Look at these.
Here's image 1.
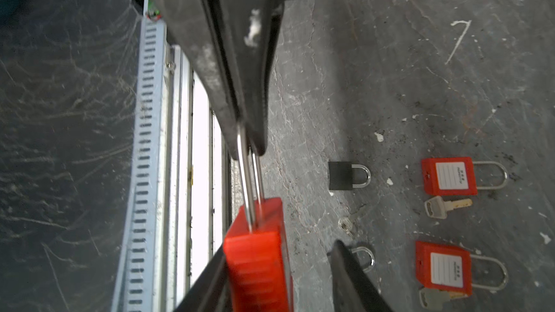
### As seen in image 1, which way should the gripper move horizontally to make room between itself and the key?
left

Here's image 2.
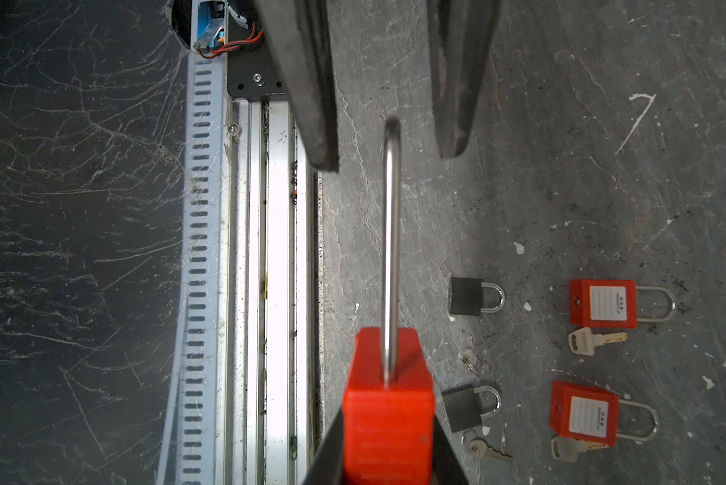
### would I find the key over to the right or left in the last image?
right

